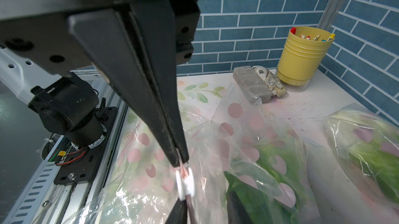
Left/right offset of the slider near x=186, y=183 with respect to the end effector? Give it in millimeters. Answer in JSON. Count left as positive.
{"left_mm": 12}
